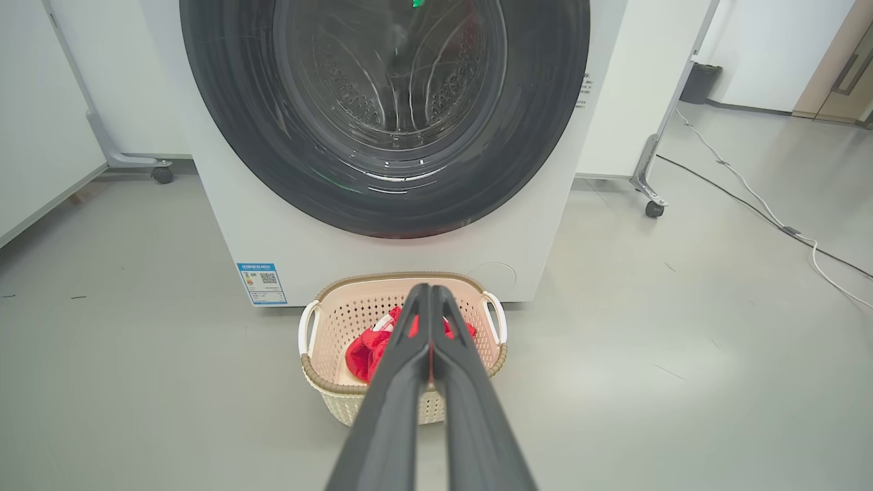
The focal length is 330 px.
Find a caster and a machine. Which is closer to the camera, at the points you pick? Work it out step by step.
Caster: pixel (653, 209), depth ≈ 111.6 cm
Machine: pixel (386, 114), depth ≈ 50.0 cm
Depths: 50.0 < 111.6
Answer: machine
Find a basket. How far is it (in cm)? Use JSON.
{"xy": [346, 309], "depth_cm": 57.5}
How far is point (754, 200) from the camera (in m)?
1.29
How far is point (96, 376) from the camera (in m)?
0.54
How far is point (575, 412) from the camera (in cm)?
54.3
